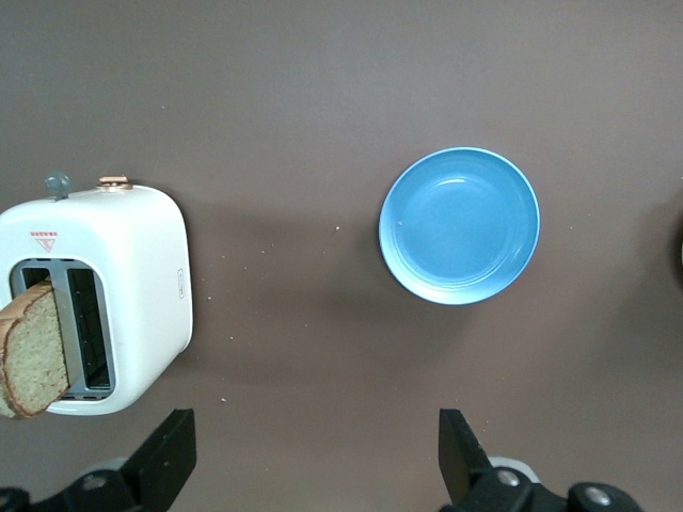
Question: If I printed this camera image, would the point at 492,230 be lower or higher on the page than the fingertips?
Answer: higher

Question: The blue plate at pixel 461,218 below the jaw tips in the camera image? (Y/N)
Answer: N

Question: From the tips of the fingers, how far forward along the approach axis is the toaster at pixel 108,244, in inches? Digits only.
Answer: 8.6

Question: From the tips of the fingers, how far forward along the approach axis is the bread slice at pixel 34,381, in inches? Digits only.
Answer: 7.9

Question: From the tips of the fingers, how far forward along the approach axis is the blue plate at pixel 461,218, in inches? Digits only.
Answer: 14.6

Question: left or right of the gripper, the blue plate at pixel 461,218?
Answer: right

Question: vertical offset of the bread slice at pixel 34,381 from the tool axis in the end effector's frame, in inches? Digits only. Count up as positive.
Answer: -2.5

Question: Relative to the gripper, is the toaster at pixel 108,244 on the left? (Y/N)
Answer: Y

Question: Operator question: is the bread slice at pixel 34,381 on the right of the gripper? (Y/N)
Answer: N

